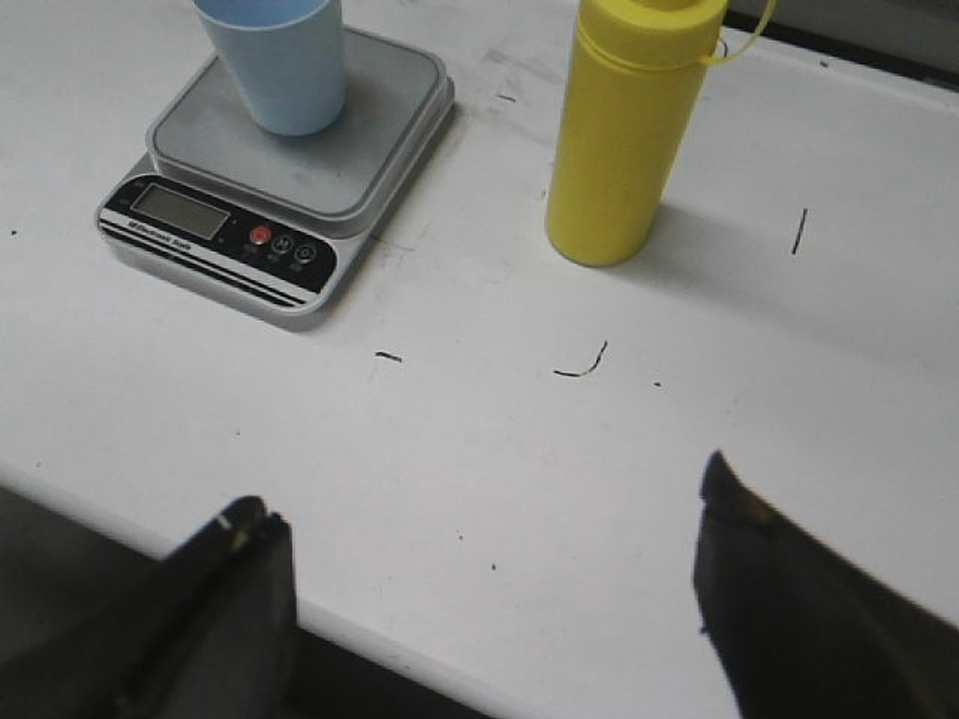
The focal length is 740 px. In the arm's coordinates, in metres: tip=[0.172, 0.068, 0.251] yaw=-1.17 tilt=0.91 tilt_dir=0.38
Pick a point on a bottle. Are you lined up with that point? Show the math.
Bottle: at (640, 59)
Going straight down, the gripper lands at: (478, 708)
Offset right in the image ≈ 0.069 m
Offset up in the image ≈ 0.226 m
Image right, in the arm's axes = (cos(yaw), sin(yaw)) = (cos(-1.17), sin(-1.17)) = (0.390, -0.921)
Image up, in the arm's axes = (-sin(yaw), cos(yaw)) = (0.921, 0.390)
Move = offset right × image right + offset up × image up = 0.069 × (0.390, -0.921) + 0.226 × (0.921, 0.390) = (0.235, 0.025) m
New position = tip + move = (0.172, 0.068) + (0.235, 0.025) = (0.407, 0.093) m
Distance to move = √(0.235² + 0.025²) = 0.236 m
Lined up (within 0.02 m)? 0.236 ≥ 0.02, so no
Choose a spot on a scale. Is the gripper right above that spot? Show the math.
Scale: at (241, 213)
Going straight down, the gripper lands at: (478, 708)
Offset right in the image ≈ -0.133 m
Offset up in the image ≈ 0.253 m
Image right, in the arm's axes = (cos(yaw), sin(yaw)) = (cos(-1.17), sin(-1.17)) = (0.390, -0.921)
Image up, in the arm's axes = (-sin(yaw), cos(yaw)) = (0.921, 0.390)
Move = offset right × image right + offset up × image up = -0.133 × (0.390, -0.921) + 0.253 × (0.921, 0.390) = (0.181, 0.221) m
New position = tip + move = (0.172, 0.068) + (0.181, 0.221) = (0.353, 0.289) m
Distance to move = √(0.181² + 0.221²) = 0.286 m
Lined up (within 0.02 m)? 0.286 ≥ 0.02, so no
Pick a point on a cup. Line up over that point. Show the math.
Cup: at (277, 45)
Going straight down, the gripper lands at: (478, 708)
Offset right in the image ≈ -0.095 m
Offset up in the image ≈ 0.280 m
Image right, in the arm's axes = (cos(yaw), sin(yaw)) = (cos(-1.17), sin(-1.17)) = (0.390, -0.921)
Image up, in the arm's axes = (-sin(yaw), cos(yaw)) = (0.921, 0.390)
Move = offset right × image right + offset up × image up = -0.095 × (0.390, -0.921) + 0.280 × (0.921, 0.390) = (0.221, 0.197) m
New position = tip + move = (0.172, 0.068) + (0.221, 0.197) = (0.393, 0.265) m
Distance to move = √(0.221² + 0.197²) = 0.296 m
Lined up before moving (within 0.02 m)? 0.296 ≥ 0.02, so no
